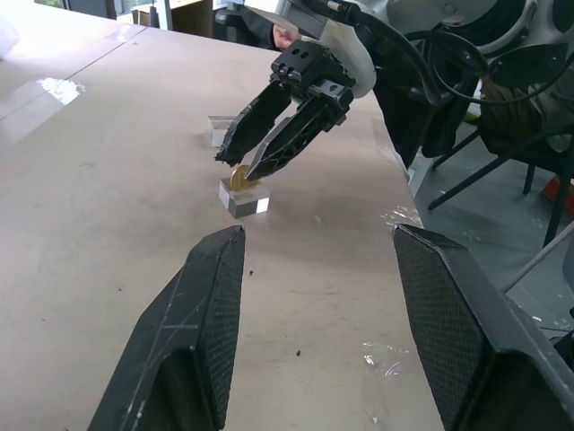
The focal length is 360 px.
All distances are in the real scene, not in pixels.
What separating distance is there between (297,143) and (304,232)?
0.063 meters

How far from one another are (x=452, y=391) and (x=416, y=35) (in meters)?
0.281

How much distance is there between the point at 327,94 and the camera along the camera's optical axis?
228 mm

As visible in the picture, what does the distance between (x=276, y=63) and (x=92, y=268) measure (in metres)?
0.173

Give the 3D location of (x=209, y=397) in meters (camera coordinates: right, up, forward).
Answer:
(-0.014, -0.034, 0.064)

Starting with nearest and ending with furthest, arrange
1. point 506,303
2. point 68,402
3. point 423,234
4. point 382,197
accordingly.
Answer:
point 506,303 → point 423,234 → point 68,402 → point 382,197

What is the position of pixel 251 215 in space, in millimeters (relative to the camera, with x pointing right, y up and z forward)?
(-27, -3, 260)

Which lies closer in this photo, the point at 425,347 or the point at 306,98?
the point at 425,347

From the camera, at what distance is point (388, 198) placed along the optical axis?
30.8cm

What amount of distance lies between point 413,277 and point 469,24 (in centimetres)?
28.5

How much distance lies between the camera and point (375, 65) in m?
0.267

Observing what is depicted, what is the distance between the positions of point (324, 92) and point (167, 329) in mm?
199

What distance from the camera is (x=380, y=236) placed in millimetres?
265

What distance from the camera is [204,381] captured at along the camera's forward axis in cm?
6.2

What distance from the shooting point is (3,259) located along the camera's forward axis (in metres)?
0.193

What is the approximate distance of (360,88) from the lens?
0.809 feet

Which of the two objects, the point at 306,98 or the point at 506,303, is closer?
the point at 506,303

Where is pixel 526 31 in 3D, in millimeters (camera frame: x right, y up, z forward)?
(191, 144, 286)

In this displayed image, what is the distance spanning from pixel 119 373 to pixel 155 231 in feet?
0.600

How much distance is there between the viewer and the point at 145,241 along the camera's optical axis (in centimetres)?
22.3

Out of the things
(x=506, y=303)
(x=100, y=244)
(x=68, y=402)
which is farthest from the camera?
(x=100, y=244)

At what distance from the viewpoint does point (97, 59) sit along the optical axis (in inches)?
17.71
